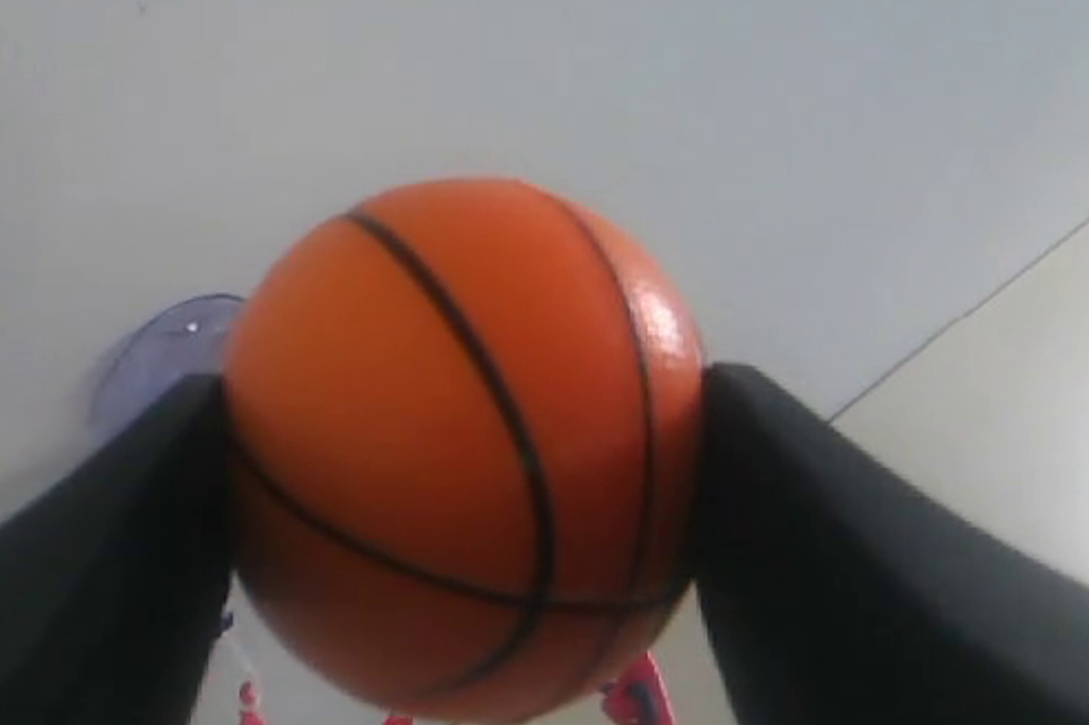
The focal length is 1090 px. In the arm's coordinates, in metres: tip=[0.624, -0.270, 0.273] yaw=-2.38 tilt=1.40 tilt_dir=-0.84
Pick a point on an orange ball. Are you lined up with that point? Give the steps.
Orange ball: at (462, 444)
Spot straight below the gripper: (478, 496)
Offset right in the picture ≈ -0.005 m
Offset up in the picture ≈ -0.009 m (as if seen from straight overhead; perspective puts the point's pixel above the landing spot)
Picture right, in the arm's axes = (cos(yaw), sin(yaw)) = (cos(-2.38), sin(-2.38)) = (-0.724, -0.690)
Picture up, in the arm's axes = (-sin(yaw), cos(yaw)) = (0.690, -0.724)
Move = offset right × picture right + offset up × picture up = -0.005 × (-0.724, -0.690) + (-0.009) × (0.690, -0.724) = (-0.003, 0.010) m
Target = tip + move = (0.624, -0.270) + (-0.003, 0.010) = (0.621, -0.260) m
Distance to move = √((-0.003)² + 0.010²) = 0.010 m
Lined up (within 0.02 m)? 0.010 < 0.02, so yes
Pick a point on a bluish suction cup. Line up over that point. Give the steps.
Bluish suction cup: at (154, 369)
Spot straight below the gripper: (478, 496)
Offset right in the picture ≈ -0.051 m
Offset up in the picture ≈ 0.077 m
Picture right, in the arm's axes = (cos(yaw), sin(yaw)) = (cos(-2.38), sin(-2.38)) = (-0.724, -0.690)
Picture up, in the arm's axes = (-sin(yaw), cos(yaw)) = (0.690, -0.724)
Move = offset right × picture right + offset up × picture up = -0.051 × (-0.724, -0.690) + 0.077 × (0.690, -0.724) = (0.090, -0.021) m
Target = tip + move = (0.624, -0.270) + (0.090, -0.021) = (0.714, -0.291) m
Distance to move = √(0.090² + (-0.021)²) = 0.092 m
Lined up already (within 0.02 m)? 0.092 ≥ 0.02, so no
